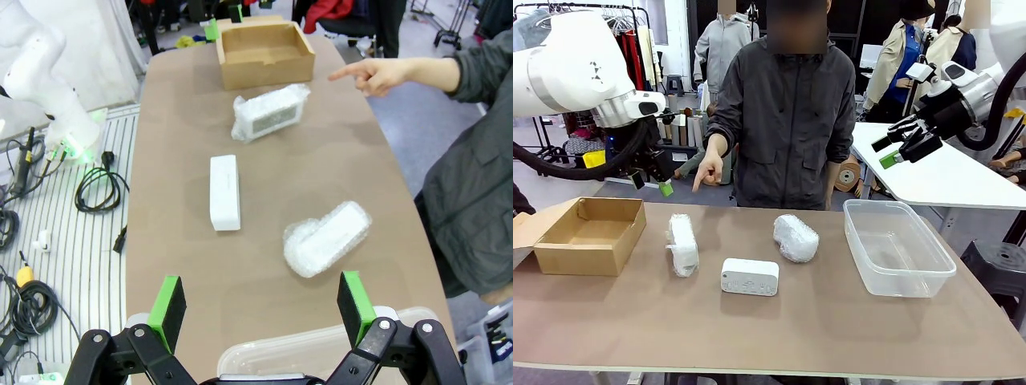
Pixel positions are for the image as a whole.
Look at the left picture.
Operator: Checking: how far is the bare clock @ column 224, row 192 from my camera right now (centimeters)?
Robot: About 50.5 cm.
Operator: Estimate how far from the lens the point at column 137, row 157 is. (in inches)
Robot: About 25.2 in.
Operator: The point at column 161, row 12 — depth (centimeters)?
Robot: About 230.8 cm.
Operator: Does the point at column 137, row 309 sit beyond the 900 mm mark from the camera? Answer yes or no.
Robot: No.
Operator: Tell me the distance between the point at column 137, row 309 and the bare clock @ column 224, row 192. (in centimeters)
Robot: About 26.7 cm.
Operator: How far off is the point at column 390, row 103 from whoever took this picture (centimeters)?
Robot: About 199.8 cm.
